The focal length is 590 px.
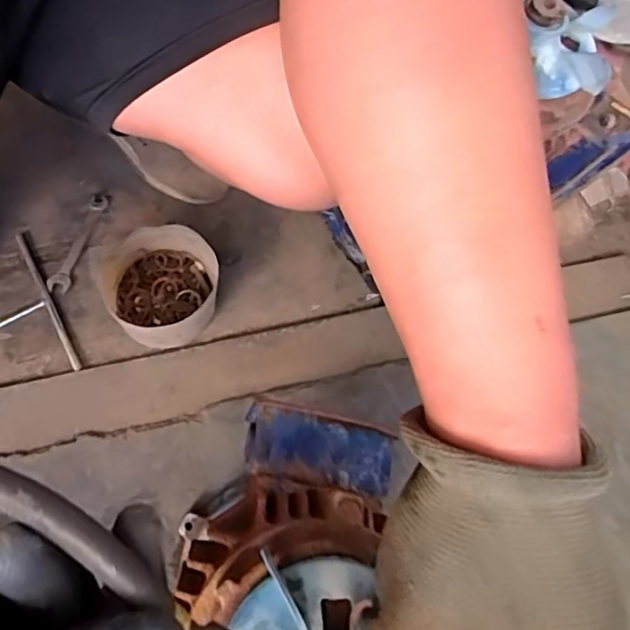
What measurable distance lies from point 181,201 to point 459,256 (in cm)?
57.5

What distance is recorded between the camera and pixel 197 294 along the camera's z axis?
0.696 meters

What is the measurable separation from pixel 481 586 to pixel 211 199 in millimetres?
598

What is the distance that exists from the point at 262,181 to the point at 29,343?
0.452 metres

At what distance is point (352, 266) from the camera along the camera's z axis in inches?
29.86

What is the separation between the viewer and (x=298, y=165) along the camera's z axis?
32.5 cm

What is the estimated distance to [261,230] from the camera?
0.754 m

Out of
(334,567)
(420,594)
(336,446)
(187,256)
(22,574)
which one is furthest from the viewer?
(187,256)

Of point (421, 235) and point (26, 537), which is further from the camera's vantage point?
point (421, 235)

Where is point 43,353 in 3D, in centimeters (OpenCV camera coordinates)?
(-31.6, 4.1, 66.4)

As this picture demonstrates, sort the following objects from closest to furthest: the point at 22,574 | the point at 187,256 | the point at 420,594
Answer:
the point at 22,574
the point at 420,594
the point at 187,256

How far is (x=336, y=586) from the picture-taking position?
305 mm

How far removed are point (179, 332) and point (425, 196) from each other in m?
0.462

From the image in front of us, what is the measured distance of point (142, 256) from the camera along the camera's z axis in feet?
2.214

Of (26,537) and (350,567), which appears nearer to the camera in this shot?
(26,537)

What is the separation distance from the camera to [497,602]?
0.699 ft

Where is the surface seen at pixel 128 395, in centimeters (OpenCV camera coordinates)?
(-21.5, 8.5, 67.1)

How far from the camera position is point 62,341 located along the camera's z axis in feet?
2.194

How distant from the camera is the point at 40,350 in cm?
66.5

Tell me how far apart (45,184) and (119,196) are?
100mm

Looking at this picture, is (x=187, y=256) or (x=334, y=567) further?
(x=187, y=256)

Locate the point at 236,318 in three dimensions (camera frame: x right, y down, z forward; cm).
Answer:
(-9.9, -0.2, 71.8)

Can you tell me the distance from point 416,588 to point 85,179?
0.664m
